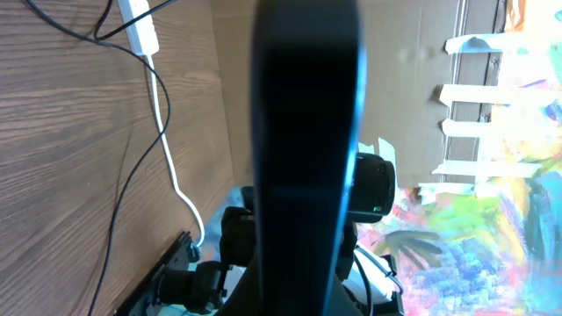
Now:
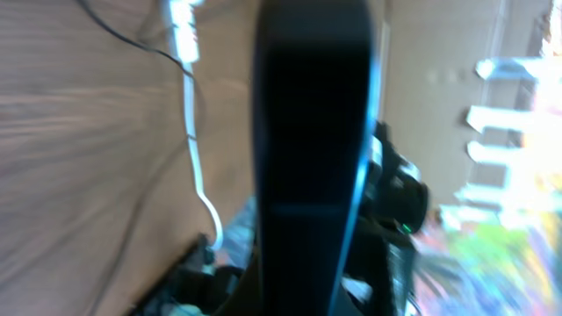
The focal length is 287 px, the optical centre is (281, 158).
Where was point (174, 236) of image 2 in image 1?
[155, 237]
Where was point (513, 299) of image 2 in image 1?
[490, 265]
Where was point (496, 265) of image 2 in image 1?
[473, 234]
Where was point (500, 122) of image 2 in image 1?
[471, 98]
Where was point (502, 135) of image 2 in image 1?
[474, 111]
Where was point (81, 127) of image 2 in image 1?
[38, 133]
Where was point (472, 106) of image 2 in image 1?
[445, 85]
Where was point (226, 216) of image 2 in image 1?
[208, 211]
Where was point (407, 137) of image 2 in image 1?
[382, 118]
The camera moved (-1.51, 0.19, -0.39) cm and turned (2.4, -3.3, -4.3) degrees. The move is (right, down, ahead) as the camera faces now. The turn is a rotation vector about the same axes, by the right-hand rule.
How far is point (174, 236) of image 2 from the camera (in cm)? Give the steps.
Match in image 1: (155, 237)
Lens distortion: small
With the camera's turn undone = (155, 237) rotated by (-2.4, 3.3, 4.3) degrees = (167, 239)
Disparity in x = 167 - 174 = -7 px, too small to triangulate
Depth by eye ≈ 60.2 cm
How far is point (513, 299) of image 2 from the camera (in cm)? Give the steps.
Match in image 1: (490, 265)
Lens distortion: small
With the camera's turn undone = (490, 265) rotated by (-2.4, 3.3, 4.3) degrees = (511, 301)
Disparity in x = 511 - 513 = -2 px, too small to triangulate
Depth by eye ≈ 103.1 cm
